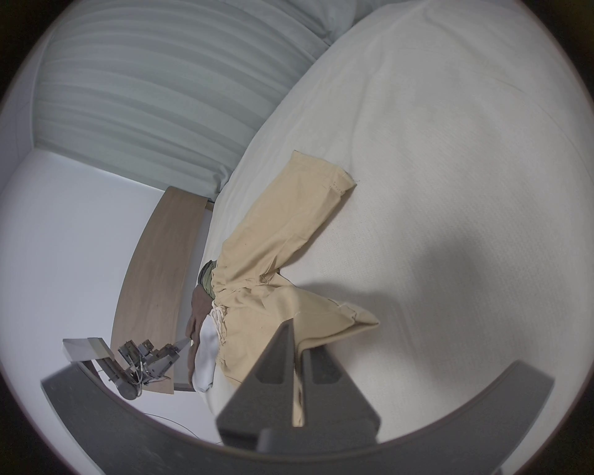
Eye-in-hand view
Of the spot at pixel (180,328) and the spot at pixel (343,165), the one nearer the lens is the spot at pixel (343,165).
The real-world distance between the spot at pixel (396,281) and the spot at pixel (294,228) is approximately 5 inches.
In camera coordinates, the spot at pixel (196,311) has a depth of 20 inches.
The image puts the spot at pixel (396,281) at a depth of 4 inches.
The distance from the camera to the spot at pixel (281,245) comes out to 8 inches.
